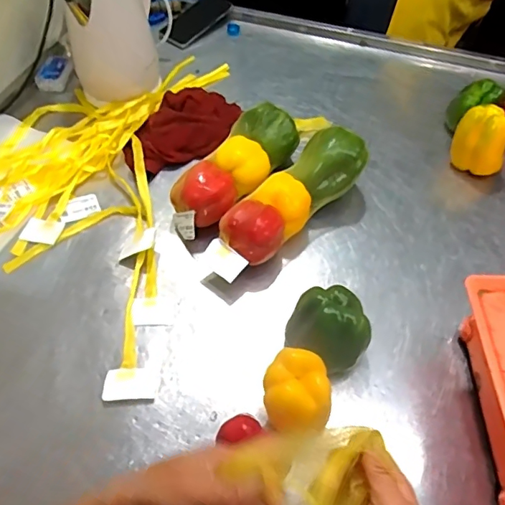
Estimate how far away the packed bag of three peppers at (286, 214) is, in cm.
70.6
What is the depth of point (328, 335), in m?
0.544
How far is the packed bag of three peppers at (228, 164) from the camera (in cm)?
73.8
